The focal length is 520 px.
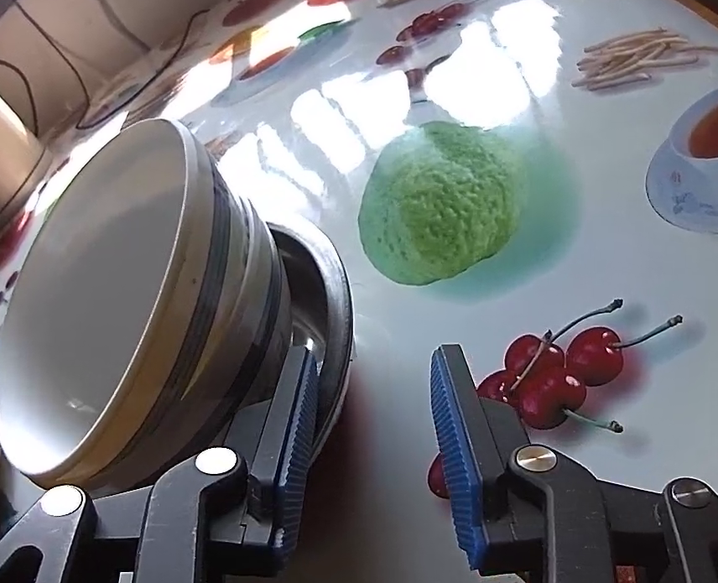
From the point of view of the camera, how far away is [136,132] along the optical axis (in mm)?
150

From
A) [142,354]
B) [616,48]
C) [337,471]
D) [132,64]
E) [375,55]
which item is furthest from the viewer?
[132,64]

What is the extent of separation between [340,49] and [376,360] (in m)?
0.239

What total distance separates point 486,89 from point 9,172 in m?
0.544

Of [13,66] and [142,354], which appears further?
[13,66]

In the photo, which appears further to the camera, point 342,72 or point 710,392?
point 342,72

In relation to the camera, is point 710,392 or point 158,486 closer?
point 158,486

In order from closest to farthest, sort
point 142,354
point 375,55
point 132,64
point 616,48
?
point 142,354, point 616,48, point 375,55, point 132,64

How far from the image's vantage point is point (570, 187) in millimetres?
175

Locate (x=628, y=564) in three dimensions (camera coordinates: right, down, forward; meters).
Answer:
(0.042, 0.045, 0.066)

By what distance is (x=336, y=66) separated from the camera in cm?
31.2

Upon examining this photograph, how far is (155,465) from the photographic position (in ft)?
0.347

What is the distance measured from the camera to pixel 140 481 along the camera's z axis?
0.347 feet

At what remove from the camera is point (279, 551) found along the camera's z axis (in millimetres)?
69

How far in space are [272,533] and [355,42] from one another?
323 mm

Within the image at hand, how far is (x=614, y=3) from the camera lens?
0.704 feet

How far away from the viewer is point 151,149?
0.491 feet

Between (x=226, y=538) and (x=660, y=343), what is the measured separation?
12.4 cm

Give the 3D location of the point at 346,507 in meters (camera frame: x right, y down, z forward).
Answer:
(-0.004, 0.068, 0.152)

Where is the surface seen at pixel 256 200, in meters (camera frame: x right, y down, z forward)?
(-0.055, -0.048, 0.267)

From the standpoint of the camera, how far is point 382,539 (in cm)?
14.1

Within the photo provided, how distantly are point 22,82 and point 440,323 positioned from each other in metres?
0.787

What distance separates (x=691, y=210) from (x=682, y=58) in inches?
3.36
